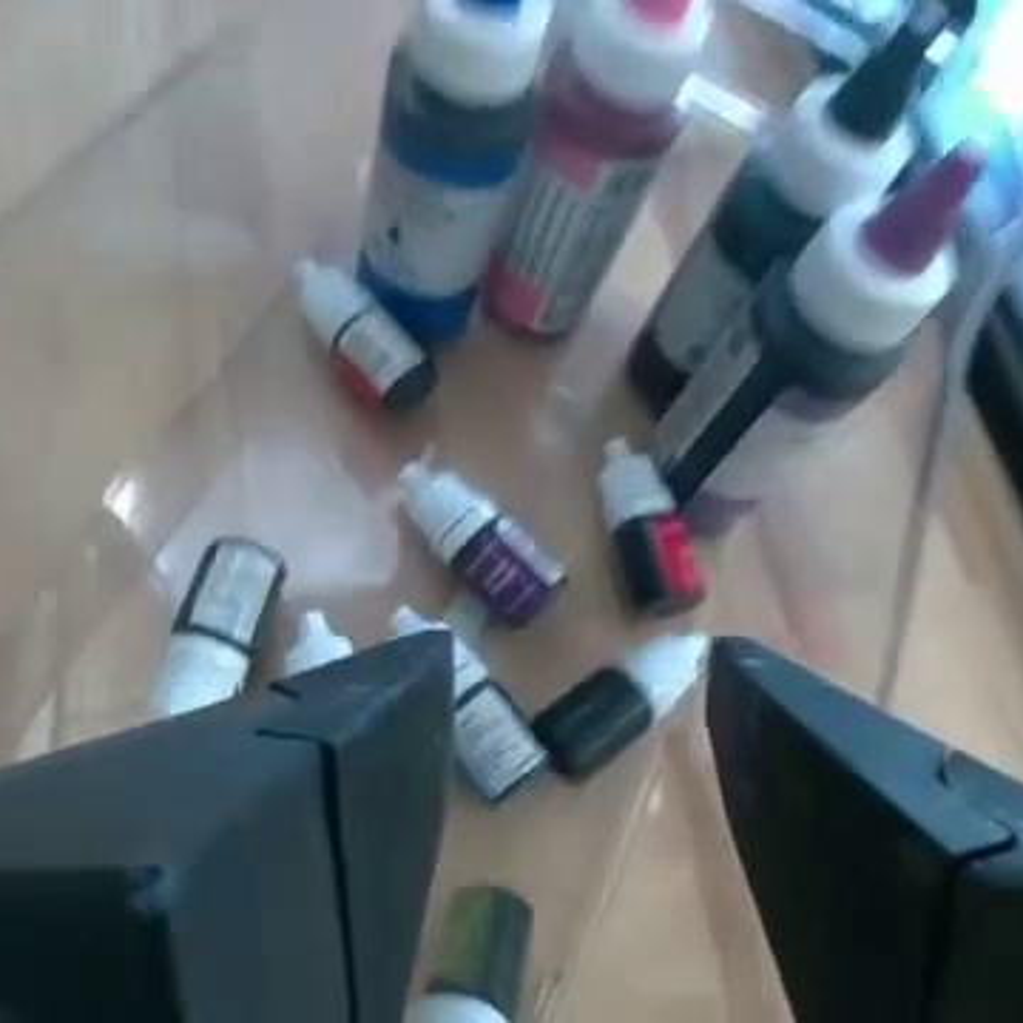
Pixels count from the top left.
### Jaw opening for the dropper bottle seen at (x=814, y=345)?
The dropper bottle seen at (x=814, y=345) has a width of 3.3 cm.

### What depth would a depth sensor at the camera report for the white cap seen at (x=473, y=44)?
Seen from the camera, the white cap seen at (x=473, y=44) lies at a depth of 18.3 cm.

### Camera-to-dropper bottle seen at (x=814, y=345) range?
The distance between the lens and the dropper bottle seen at (x=814, y=345) is 18.7 cm.

